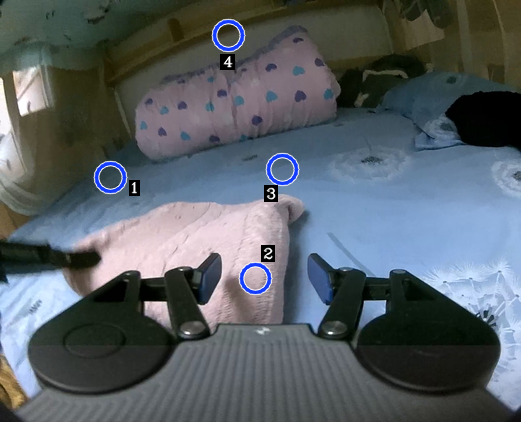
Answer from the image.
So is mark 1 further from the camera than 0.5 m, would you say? yes
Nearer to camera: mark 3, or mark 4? mark 3
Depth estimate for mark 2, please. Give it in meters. 0.166
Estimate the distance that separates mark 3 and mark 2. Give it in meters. 0.384
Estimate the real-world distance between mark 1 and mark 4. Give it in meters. 1.081
